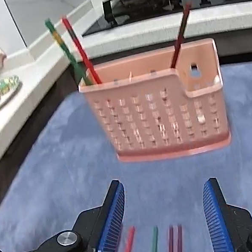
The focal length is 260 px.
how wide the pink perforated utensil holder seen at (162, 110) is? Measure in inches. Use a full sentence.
Edge to edge, the pink perforated utensil holder seen at (162, 110) spans 7.0 inches.
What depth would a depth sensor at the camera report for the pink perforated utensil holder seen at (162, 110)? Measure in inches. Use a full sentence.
Relative to the camera, the pink perforated utensil holder seen at (162, 110) sits at a depth of 13.7 inches.
